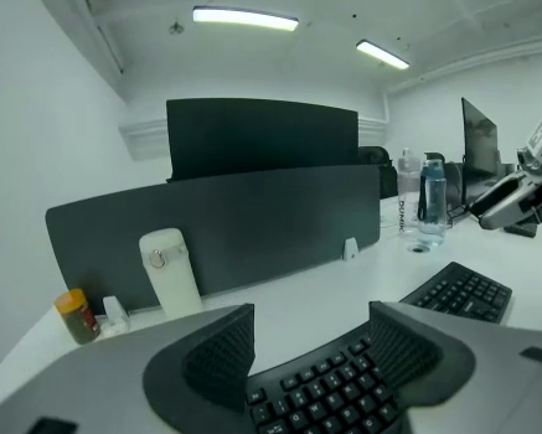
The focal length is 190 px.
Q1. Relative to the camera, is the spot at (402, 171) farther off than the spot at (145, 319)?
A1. yes

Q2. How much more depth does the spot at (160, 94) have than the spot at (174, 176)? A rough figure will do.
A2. 1964 millimetres

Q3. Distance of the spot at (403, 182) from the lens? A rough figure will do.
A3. 486 millimetres

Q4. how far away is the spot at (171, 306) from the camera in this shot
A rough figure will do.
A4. 287 millimetres

